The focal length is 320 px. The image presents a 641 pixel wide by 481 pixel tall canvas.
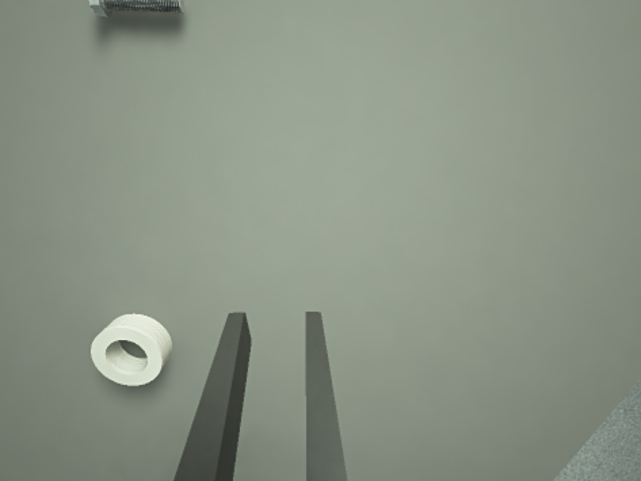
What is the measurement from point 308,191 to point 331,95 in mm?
62

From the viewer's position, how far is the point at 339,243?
235 mm

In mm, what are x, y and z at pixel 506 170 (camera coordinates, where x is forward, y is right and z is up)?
(221, 124, 47)

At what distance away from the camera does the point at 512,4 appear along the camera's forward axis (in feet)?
0.629

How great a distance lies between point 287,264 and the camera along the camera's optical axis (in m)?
0.239

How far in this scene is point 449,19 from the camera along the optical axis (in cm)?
19.3

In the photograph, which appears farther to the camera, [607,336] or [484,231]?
[607,336]

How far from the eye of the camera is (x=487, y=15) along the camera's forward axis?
0.193m

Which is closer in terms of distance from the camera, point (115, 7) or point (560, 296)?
point (115, 7)

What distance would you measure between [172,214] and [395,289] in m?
0.172

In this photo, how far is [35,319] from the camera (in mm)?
248

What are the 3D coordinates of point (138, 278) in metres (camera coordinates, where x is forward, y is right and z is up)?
(0.240, -0.138, -0.029)

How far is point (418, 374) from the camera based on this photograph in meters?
0.273

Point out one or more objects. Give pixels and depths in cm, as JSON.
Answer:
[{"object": "bolt", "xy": [132, 2], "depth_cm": 17.7}]

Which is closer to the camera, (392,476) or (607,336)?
(607,336)

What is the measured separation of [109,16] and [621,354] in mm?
441

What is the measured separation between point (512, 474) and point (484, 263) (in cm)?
23.1

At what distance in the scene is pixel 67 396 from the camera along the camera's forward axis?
0.273 meters
